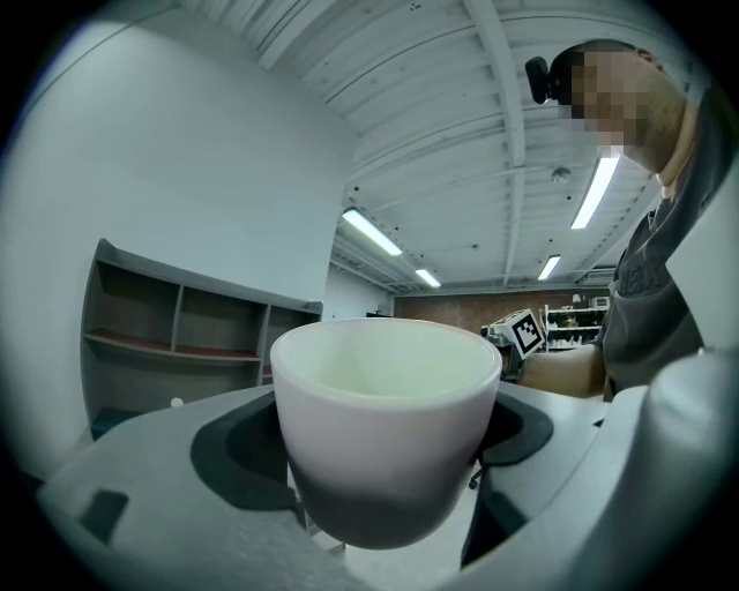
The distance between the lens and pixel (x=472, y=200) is 76in.
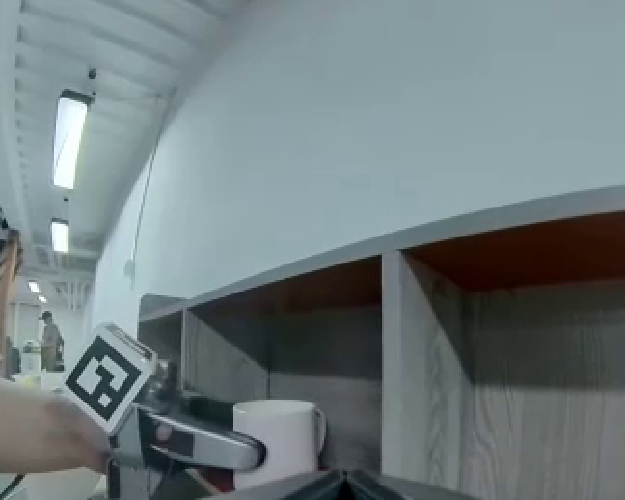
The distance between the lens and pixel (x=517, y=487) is 6in.
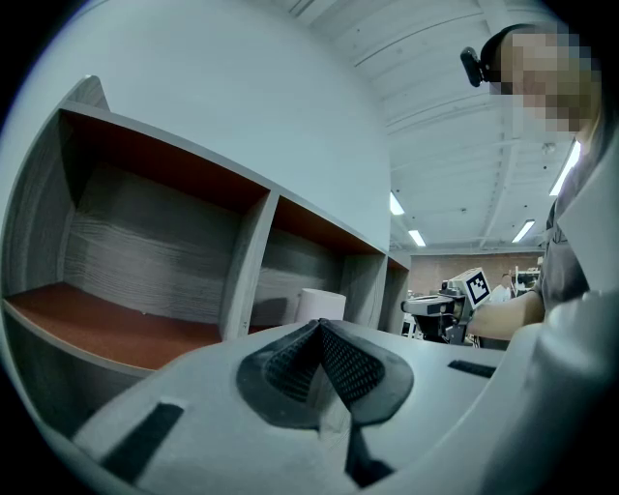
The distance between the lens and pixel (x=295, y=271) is 13in.
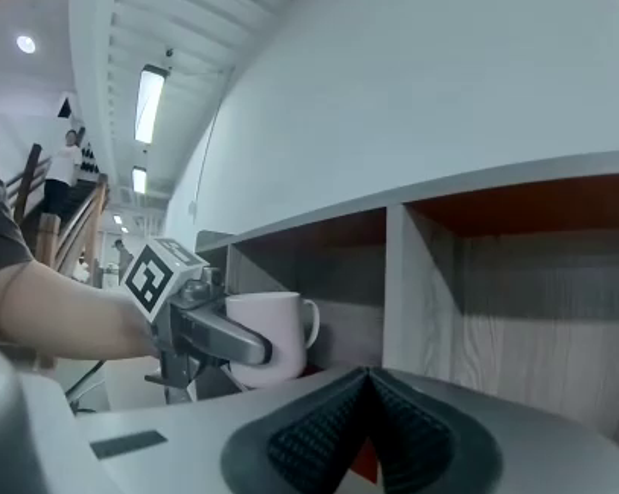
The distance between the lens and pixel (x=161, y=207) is 186in.
